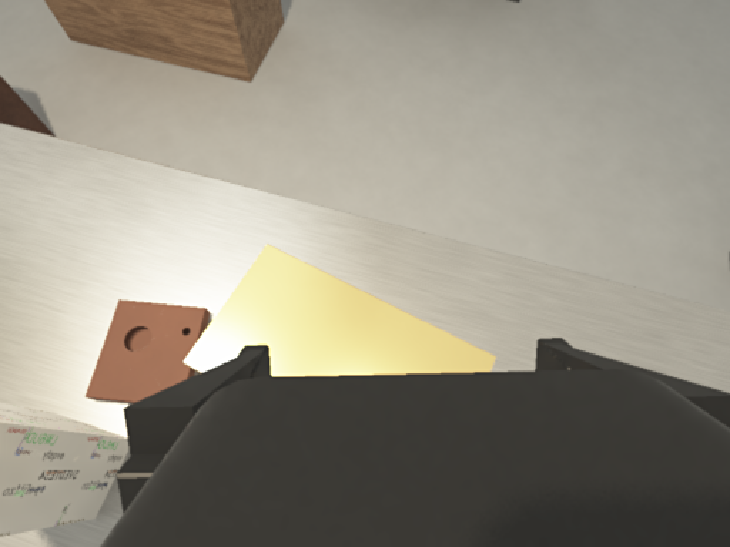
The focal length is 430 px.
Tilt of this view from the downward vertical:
24°
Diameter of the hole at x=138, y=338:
2.3 centimetres
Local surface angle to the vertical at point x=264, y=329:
90°
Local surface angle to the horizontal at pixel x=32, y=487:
90°
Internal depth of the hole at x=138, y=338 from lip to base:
0.8 centimetres
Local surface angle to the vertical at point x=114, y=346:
90°
